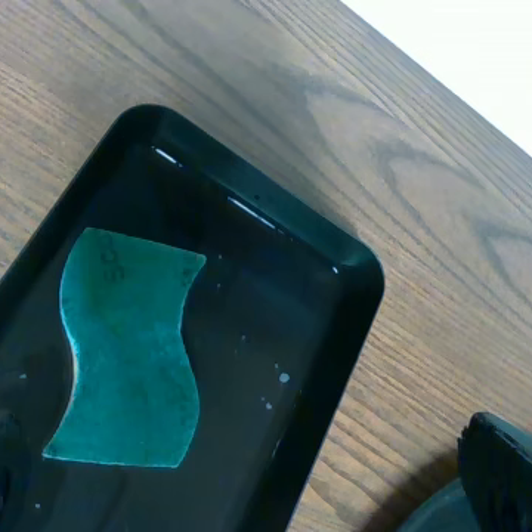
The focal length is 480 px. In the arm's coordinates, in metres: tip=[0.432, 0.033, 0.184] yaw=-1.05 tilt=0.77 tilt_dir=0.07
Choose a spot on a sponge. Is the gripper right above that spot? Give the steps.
Sponge: pixel (129, 355)
Where the gripper would land: (120, 397)
Error right in the picture ≈ 0.003 m
Error up in the picture ≈ 0.020 m
Picture right, in the arm's axes = (cos(yaw), sin(yaw)) = (cos(-1.05), sin(-1.05)) = (0.498, -0.867)
Picture up, in the arm's axes = (-sin(yaw), cos(yaw)) = (0.867, 0.498)
Move = error right × picture right + error up × picture up = 0.003 × (0.498, -0.867) + 0.020 × (0.867, 0.498) = (0.019, 0.007) m
Goal = tip + move = (0.432, 0.033) + (0.019, 0.007) = (0.451, 0.040) m
Distance to move = √(0.019² + 0.007²) = 0.02025 m
Lined up (within 0.02 m)? 0.02025 ≥ 0.02, so no
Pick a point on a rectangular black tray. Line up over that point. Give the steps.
Rectangular black tray: pixel (339, 319)
Where the gripper would land: (120, 397)
Error right in the picture ≈ 0.140 m
Error up in the picture ≈ 0.048 m
Picture right, in the arm's axes = (cos(yaw), sin(yaw)) = (cos(-1.05), sin(-1.05)) = (0.498, -0.867)
Picture up, in the arm's axes = (-sin(yaw), cos(yaw)) = (0.867, 0.498)
Move = error right × picture right + error up × picture up = 0.140 × (0.498, -0.867) + 0.048 × (0.867, 0.498) = (0.111, -0.097) m
Goal = tip + move = (0.432, 0.033) + (0.111, -0.097) = (0.543, -0.064) m
Distance to move = √(0.111² + (-0.097)²) = 0.147 m
Lined up to begin with (within 0.02 m)? 0.147 ≥ 0.02, so no
